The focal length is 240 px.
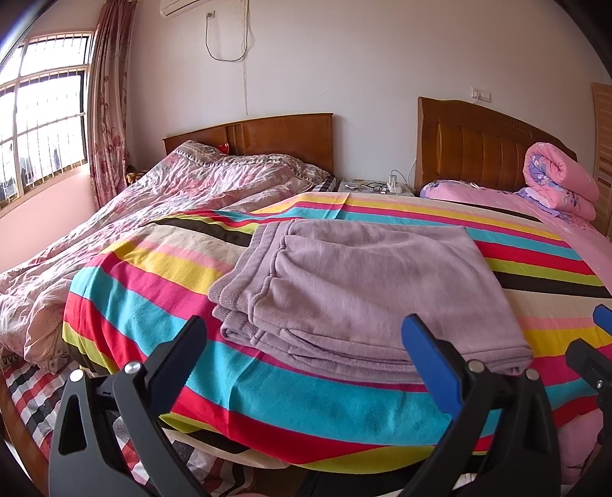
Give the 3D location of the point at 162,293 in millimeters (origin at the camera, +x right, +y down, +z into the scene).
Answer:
(-191, 56, 272)

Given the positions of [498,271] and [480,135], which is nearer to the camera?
[498,271]

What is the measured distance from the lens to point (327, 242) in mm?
270

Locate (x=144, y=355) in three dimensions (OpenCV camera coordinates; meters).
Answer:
(-0.179, 0.116, 0.199)

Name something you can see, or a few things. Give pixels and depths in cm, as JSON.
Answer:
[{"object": "striped bedspread", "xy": [160, 306], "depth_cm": 25.6}]

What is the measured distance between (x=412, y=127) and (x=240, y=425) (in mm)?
1745

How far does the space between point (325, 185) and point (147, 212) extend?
3.345 feet

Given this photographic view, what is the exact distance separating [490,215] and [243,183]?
1.21 meters

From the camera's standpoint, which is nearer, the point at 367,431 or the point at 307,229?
the point at 367,431

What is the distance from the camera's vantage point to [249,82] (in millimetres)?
1380

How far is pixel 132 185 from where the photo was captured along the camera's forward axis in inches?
49.24

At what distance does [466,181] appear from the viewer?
1262mm

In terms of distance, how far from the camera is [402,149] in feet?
4.71

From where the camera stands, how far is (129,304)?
0.25 metres

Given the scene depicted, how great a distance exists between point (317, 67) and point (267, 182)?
37.35 inches

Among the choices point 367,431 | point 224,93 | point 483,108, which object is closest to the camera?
point 367,431

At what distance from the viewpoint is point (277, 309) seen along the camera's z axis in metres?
0.20

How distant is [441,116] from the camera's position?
45.73 inches
